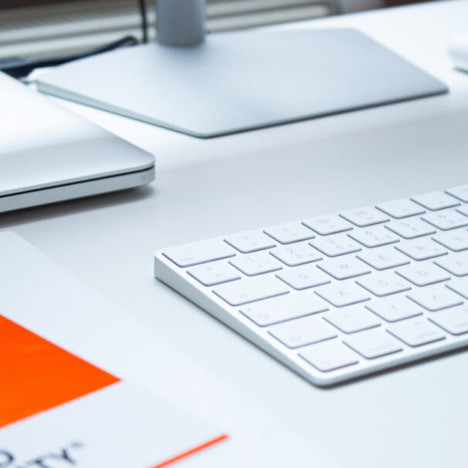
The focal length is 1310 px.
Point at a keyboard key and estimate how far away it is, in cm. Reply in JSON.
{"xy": [283, 308], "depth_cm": 46.4}
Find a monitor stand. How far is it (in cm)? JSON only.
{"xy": [243, 79], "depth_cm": 65.3}
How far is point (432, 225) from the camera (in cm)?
51.4
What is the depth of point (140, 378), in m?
0.43
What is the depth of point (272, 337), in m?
0.45
